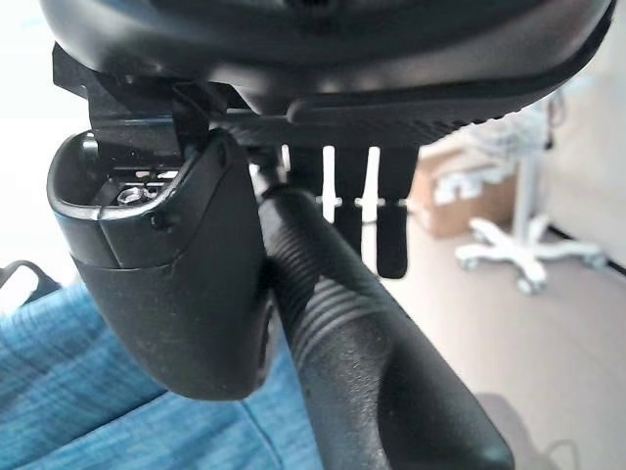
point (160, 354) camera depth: 2.5 in
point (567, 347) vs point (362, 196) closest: point (362, 196)
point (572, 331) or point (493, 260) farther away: point (493, 260)
